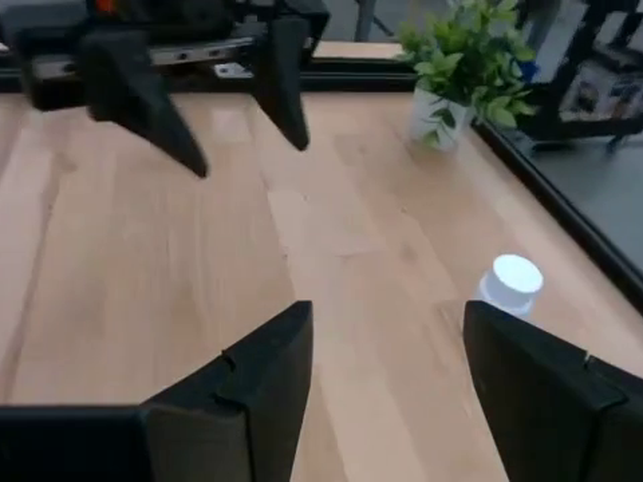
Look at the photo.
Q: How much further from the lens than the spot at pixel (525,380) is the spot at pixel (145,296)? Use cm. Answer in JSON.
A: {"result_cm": 25.7}
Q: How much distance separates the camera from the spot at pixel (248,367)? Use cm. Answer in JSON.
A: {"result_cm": 6.9}
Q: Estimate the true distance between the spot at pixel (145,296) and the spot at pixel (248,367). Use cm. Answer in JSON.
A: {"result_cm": 28.8}
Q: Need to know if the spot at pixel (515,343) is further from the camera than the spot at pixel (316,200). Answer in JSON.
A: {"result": false}
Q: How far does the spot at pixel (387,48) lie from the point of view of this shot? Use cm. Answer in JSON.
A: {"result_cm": 71.9}
